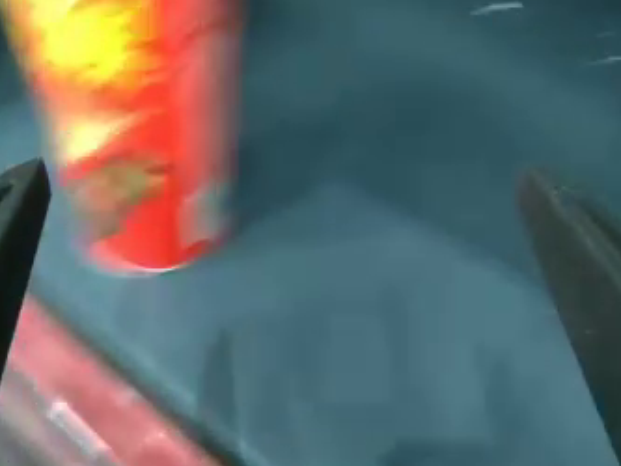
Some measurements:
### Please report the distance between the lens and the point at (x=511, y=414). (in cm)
About 25.6cm.

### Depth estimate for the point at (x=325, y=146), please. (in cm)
Its depth is about 33.3cm.

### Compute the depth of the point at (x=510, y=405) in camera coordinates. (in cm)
About 25.8cm from the camera.

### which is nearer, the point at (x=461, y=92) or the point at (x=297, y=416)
Going with the point at (x=297, y=416).

